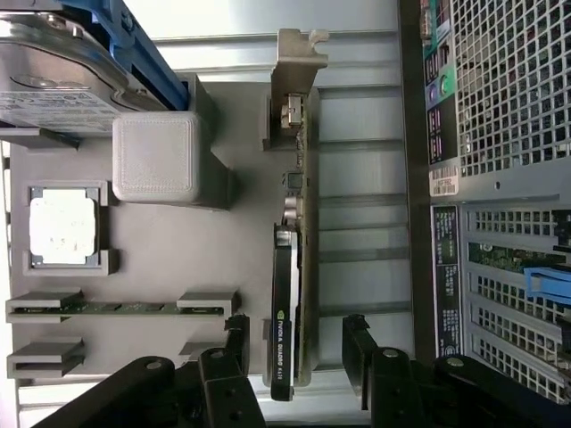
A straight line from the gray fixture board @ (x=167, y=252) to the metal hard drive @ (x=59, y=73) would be 14 cm long.
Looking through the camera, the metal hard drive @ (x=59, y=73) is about 13 cm away.
